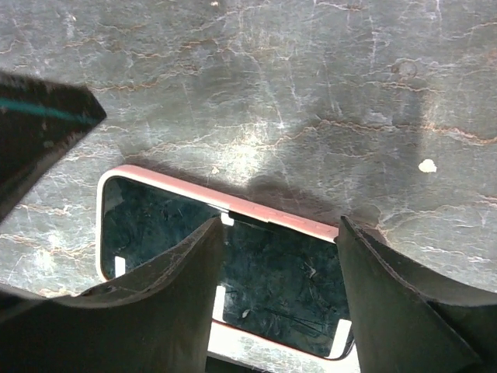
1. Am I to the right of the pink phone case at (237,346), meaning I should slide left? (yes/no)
yes
